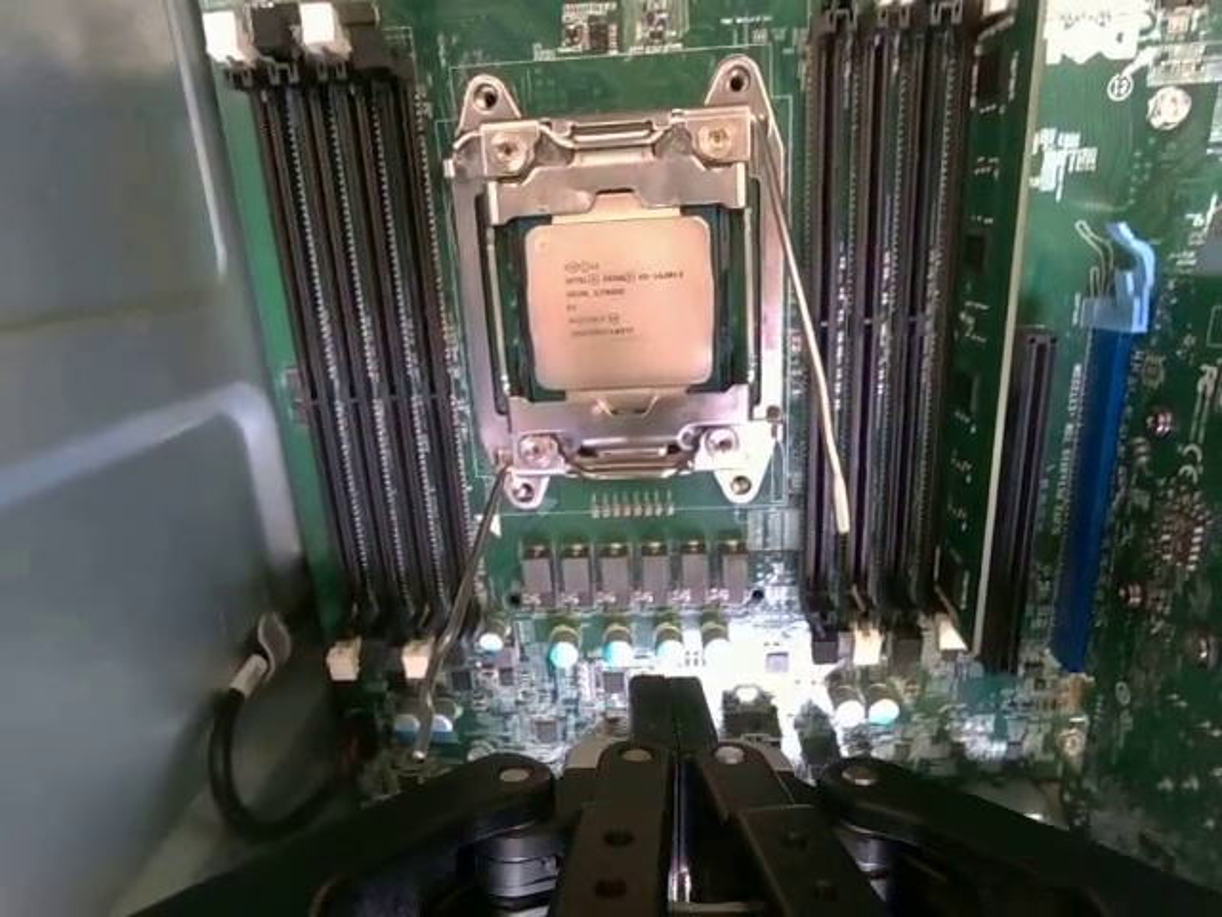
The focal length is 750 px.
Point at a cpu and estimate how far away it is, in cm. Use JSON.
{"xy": [621, 298], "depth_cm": 17.4}
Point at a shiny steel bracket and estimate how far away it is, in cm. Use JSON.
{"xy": [617, 163], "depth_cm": 16.6}
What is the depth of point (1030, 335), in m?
0.170
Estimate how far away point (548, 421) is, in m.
0.184
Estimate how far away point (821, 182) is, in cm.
16.9
